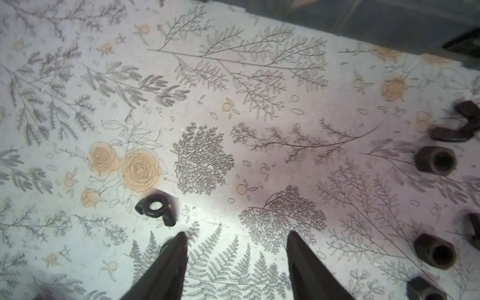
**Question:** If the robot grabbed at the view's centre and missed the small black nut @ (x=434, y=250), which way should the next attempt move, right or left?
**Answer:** right

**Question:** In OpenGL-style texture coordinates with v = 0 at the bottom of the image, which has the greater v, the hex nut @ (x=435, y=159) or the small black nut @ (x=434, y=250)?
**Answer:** the hex nut

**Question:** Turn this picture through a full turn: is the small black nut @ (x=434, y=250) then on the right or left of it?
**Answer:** right

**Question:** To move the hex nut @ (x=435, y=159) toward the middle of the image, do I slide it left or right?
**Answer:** left

